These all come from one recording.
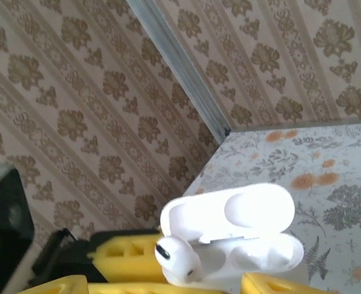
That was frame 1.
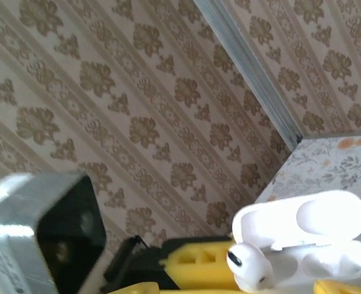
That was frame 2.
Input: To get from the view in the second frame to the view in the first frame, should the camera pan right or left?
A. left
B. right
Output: B
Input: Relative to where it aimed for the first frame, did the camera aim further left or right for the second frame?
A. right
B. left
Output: B
